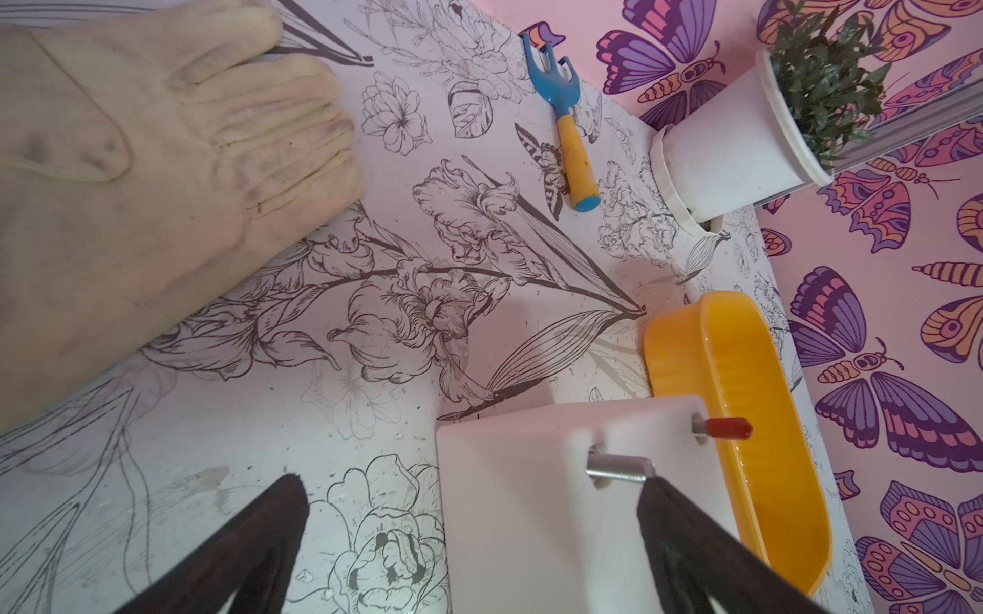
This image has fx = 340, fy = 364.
Query: How much should the hand move in the plane at right angles to the fingers to point right at the glove at pixel (133, 185)?
Result: To line the gripper up with the glove at pixel (133, 185), it should move 157mm left and 61mm up.
Query: How much should the hand move in the plane at right angles to the fingers to point right at the small rake at pixel (569, 138)?
Result: To line the gripper up with the small rake at pixel (569, 138), it should move 98mm right and 68mm up.
Query: Estimate how much forward motion is left before the fingertips come level with the small rake at pixel (569, 138).
Result: The approach-axis offset between the TCP and the small rake at pixel (569, 138) is 329mm.
Query: Range to the glove at pixel (133, 185)?
Result: From the viewpoint of this photo, the glove at pixel (133, 185) is 158mm away.
